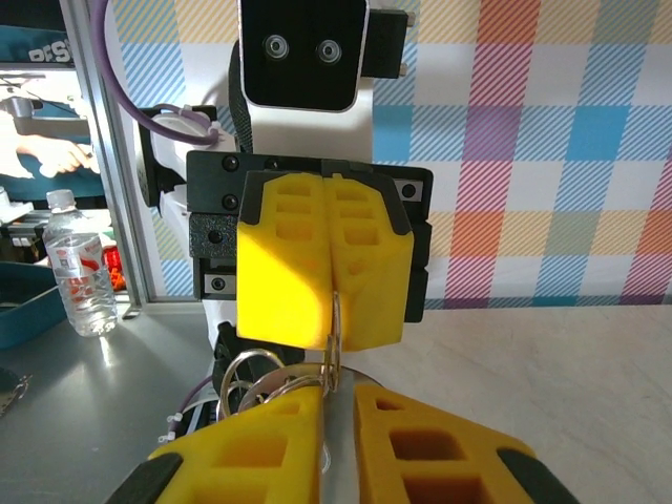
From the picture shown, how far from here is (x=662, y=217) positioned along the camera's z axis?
2.402ft

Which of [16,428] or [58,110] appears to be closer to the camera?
[16,428]

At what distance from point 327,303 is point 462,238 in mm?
684

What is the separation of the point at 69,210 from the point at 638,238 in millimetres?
958

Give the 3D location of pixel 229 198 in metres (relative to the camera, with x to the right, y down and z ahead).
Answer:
(-0.039, -0.021, 0.160)

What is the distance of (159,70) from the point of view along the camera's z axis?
609mm

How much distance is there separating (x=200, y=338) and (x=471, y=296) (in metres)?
0.50

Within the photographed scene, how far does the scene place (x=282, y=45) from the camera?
0.14 m

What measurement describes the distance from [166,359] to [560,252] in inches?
27.47

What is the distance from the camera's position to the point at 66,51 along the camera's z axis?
73.7 cm

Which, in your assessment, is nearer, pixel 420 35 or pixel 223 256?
pixel 223 256

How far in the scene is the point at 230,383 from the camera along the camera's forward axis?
0.38 meters

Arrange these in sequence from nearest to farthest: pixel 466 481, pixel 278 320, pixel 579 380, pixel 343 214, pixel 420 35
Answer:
pixel 466 481
pixel 278 320
pixel 343 214
pixel 579 380
pixel 420 35

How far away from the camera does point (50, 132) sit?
0.76 m

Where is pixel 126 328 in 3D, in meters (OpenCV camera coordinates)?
(-0.335, 0.122, 0.671)

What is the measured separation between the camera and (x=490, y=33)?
0.60m

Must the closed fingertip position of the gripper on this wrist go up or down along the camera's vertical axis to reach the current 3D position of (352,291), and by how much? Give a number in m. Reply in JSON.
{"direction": "up", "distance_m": 0.026}

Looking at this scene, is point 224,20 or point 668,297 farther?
point 668,297

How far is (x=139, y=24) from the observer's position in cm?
58.3

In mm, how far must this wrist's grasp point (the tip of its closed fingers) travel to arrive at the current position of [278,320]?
26

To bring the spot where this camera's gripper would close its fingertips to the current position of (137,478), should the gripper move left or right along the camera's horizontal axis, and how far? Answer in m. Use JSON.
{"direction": "left", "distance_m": 0.029}

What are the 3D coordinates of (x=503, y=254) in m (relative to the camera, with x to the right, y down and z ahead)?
(0.314, 0.002, 0.751)

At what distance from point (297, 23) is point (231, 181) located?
0.06 meters

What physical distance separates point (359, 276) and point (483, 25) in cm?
63.7

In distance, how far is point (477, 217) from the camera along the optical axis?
0.72m

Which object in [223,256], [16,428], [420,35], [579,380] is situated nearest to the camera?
[223,256]

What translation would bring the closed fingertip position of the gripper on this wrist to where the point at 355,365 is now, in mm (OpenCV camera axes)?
(33, 126, 498)
